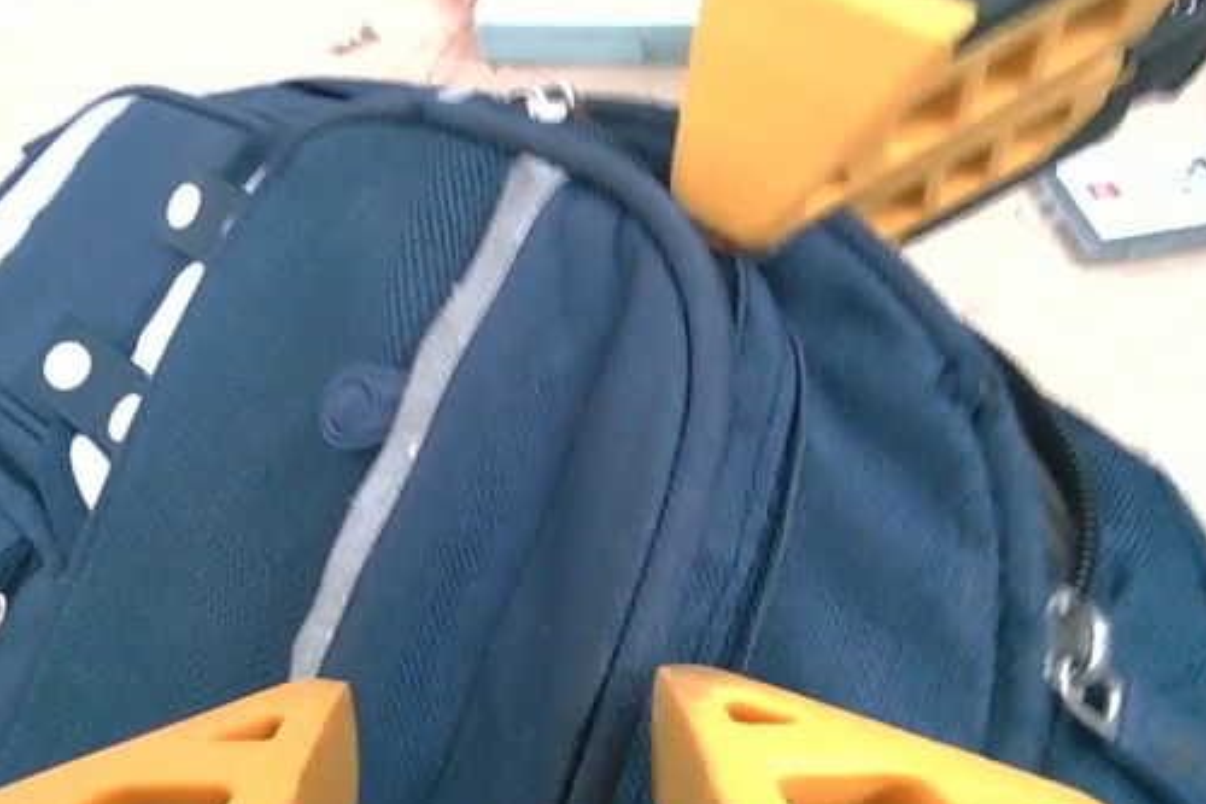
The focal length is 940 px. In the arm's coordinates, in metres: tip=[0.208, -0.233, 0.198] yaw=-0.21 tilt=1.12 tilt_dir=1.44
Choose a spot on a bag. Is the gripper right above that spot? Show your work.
Bag: pixel (452, 520)
Spot straight below the gripper: (524, 771)
Offset right in the image: about -0.010 m
Offset up in the image: about 0.033 m
Image right, in the arm's axes = (cos(yaw), sin(yaw)) = (cos(-0.21), sin(-0.21)) = (0.978, -0.208)
Image up, in the arm's axes = (-sin(yaw), cos(yaw)) = (0.208, 0.978)
Move = offset right * image right + offset up * image up = -0.010 * (0.978, -0.208) + 0.033 * (0.208, 0.978) = (-0.003, 0.034) m
Goal = tip + move = (0.208, -0.233) + (-0.003, 0.034) = (0.205, -0.199) m
Length of the move = sqrt((-0.003)^2 + 0.034^2) = 0.034 m
Lined up (within 0.02 m)? 0.034 >= 0.02, so no
